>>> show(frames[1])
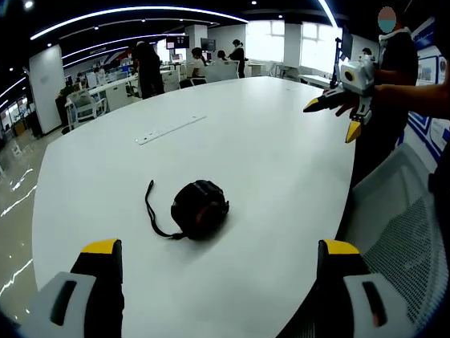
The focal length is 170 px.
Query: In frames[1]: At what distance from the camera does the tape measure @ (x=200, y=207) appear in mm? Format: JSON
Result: {"answer_mm": 226}
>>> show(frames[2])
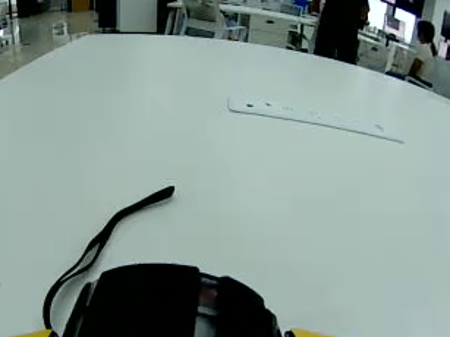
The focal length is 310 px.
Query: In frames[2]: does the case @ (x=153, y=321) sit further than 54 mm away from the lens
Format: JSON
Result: {"answer": true}
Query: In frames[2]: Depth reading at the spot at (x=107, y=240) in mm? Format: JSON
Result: {"answer_mm": 201}
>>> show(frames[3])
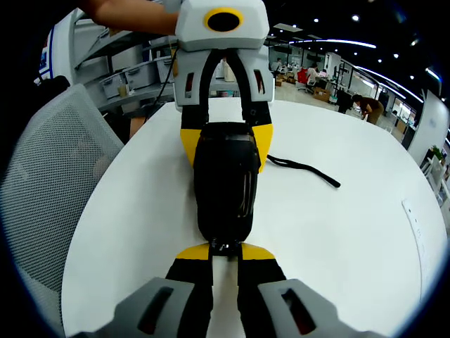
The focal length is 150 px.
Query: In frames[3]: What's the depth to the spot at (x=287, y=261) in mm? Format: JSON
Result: {"answer_mm": 111}
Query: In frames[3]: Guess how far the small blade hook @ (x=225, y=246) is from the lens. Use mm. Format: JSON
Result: {"answer_mm": 106}
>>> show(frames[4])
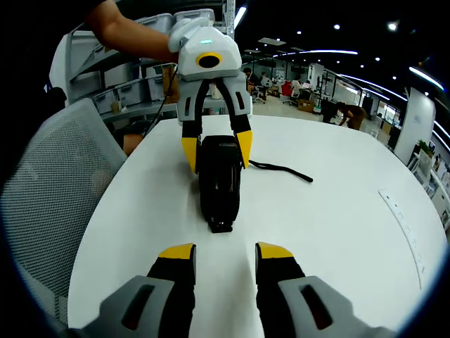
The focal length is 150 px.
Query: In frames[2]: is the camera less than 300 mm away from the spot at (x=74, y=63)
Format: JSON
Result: {"answer": false}
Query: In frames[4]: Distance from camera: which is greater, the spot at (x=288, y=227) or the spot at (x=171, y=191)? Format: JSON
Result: {"answer": "spot at (x=171, y=191)"}
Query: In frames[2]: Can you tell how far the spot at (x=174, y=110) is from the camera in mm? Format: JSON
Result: {"answer_mm": 403}
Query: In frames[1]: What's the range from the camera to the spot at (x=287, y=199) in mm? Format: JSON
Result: {"answer_mm": 325}
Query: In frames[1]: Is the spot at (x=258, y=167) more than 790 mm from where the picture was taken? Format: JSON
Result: {"answer": false}
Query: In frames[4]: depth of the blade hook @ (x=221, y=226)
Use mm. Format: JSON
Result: {"answer_mm": 156}
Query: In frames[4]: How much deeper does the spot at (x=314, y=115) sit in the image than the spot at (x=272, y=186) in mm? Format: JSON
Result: {"answer_mm": 3479}
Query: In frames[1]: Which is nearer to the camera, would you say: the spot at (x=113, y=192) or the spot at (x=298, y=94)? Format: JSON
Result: {"answer": "spot at (x=113, y=192)"}
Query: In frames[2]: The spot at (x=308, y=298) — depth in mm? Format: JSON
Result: {"answer_mm": 187}
